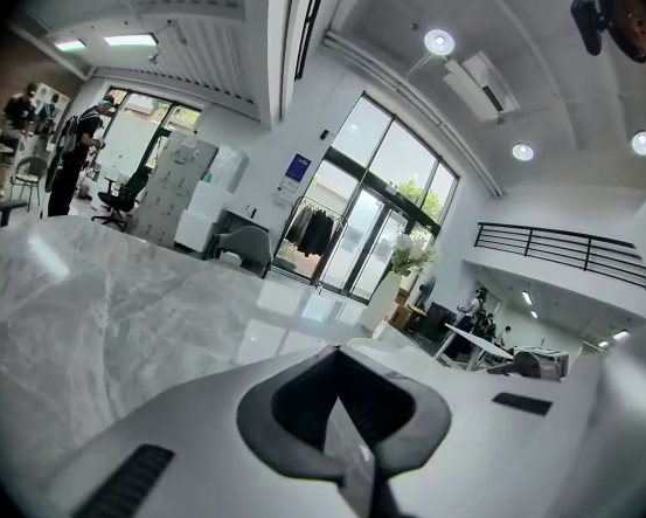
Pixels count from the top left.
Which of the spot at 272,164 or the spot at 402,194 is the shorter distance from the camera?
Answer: the spot at 272,164
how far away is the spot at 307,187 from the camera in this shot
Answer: 10.3 feet
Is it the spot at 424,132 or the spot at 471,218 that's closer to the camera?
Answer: the spot at 424,132
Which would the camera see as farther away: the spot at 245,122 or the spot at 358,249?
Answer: the spot at 358,249
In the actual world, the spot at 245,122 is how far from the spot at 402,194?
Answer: 11.9 feet
